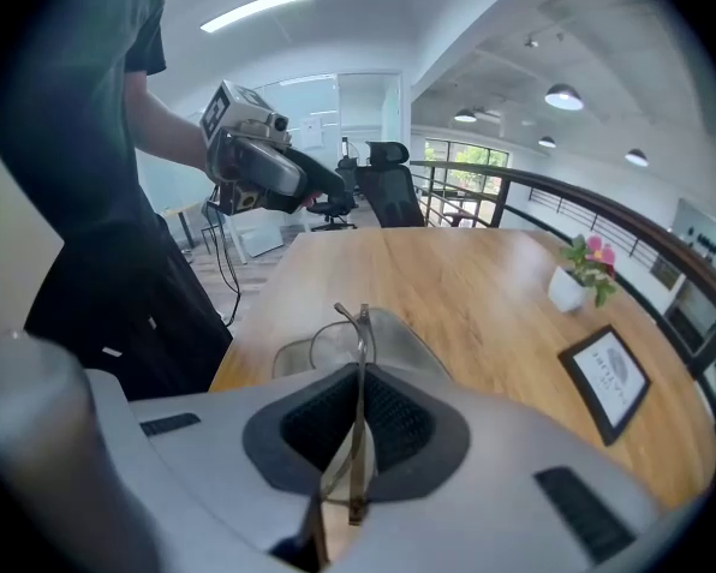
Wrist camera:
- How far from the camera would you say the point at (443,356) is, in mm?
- 211 mm
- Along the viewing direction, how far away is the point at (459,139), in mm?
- 3766 mm
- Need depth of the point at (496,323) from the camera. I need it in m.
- 0.24 m
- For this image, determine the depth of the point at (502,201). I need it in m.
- 0.92 m
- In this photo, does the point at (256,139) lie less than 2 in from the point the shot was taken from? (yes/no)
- No
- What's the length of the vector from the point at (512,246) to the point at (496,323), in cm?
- 35 cm
